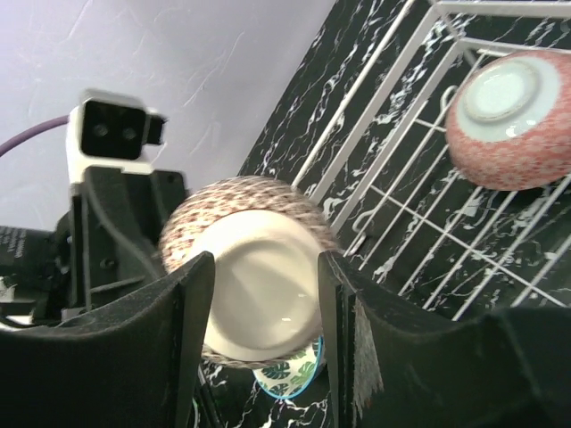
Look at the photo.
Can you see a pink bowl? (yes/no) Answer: Yes
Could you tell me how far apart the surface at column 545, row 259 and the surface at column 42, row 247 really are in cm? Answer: 39.8 cm
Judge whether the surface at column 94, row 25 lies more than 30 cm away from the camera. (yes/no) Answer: Yes
